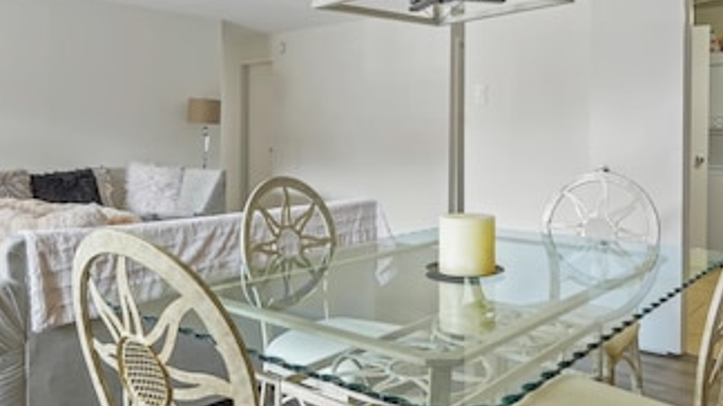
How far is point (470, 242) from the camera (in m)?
1.795
